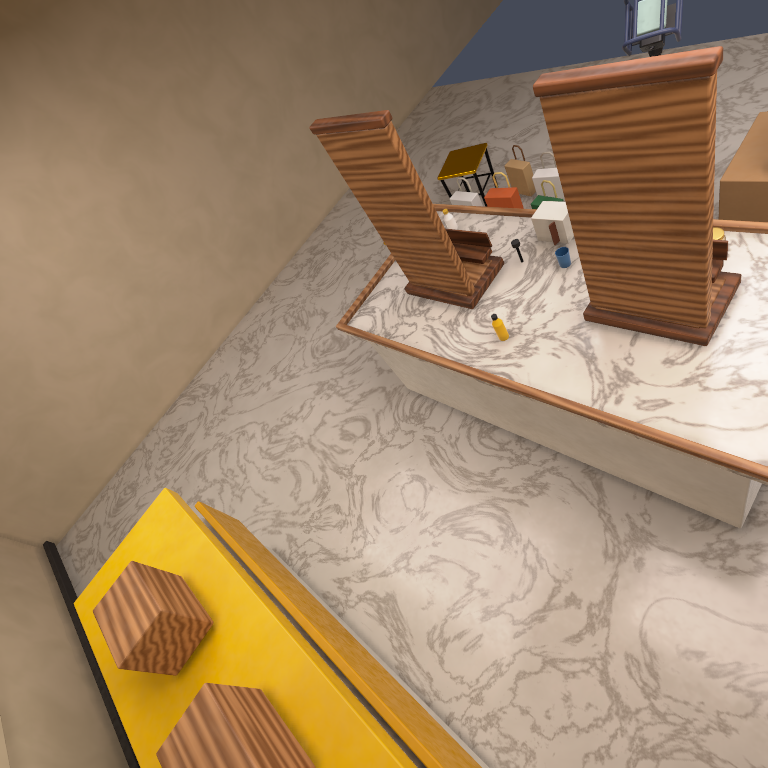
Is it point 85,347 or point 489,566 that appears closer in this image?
point 489,566

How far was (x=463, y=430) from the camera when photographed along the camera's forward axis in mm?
3126

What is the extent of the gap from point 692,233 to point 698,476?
3.306 ft

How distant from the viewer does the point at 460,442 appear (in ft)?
10.132

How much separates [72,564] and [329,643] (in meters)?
3.608

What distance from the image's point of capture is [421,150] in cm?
537.2

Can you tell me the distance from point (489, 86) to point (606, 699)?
580.7 cm

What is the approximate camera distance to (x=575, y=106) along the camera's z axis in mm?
1408

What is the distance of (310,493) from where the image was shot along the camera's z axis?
3459 mm

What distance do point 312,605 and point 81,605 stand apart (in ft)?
4.257

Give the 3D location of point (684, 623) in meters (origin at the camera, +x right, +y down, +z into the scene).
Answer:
(1.300, 1.036, 2.066)

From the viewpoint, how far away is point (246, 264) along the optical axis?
5.109 m

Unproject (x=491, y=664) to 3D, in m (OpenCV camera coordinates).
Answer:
(0.525, 1.369, 2.331)

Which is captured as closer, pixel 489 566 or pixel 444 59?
pixel 489 566

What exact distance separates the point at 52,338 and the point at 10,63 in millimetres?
2032

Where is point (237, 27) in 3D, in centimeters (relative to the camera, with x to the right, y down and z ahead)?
(-134.0, -326.2, 437.0)

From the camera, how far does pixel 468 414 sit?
317.5 cm

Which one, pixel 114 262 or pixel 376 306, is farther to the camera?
pixel 114 262

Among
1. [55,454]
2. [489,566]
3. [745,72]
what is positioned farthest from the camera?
[55,454]

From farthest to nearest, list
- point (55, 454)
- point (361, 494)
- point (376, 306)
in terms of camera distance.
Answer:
point (55, 454) → point (361, 494) → point (376, 306)

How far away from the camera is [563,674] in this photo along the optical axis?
217.3cm

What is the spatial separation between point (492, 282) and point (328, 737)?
7.091 ft

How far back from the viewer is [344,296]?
457.0 cm
